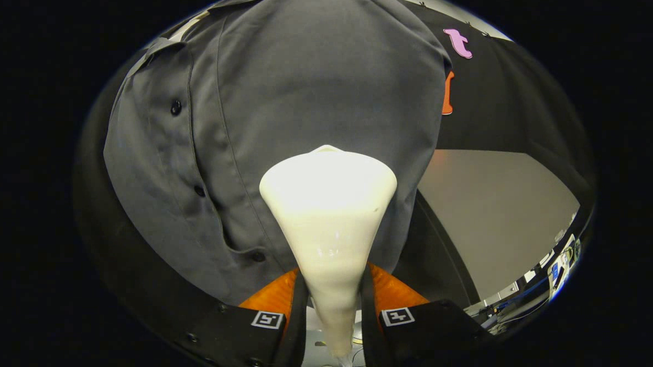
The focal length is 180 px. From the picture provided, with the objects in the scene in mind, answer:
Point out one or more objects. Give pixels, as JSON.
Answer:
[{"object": "small square black-and-white marker", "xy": [267, 319]}, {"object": "white steamer", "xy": [328, 209]}, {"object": "shirt", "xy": [284, 110]}]

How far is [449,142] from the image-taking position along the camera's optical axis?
2.733 feet

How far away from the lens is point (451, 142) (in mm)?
829

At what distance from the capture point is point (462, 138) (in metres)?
0.800

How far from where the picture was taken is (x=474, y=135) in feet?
2.532

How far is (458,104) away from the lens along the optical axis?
69.0 cm

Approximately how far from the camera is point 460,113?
0.719 metres

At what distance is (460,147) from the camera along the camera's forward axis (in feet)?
2.744

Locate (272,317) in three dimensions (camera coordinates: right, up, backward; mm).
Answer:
(-27, -73, -58)

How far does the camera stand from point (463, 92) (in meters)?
0.634
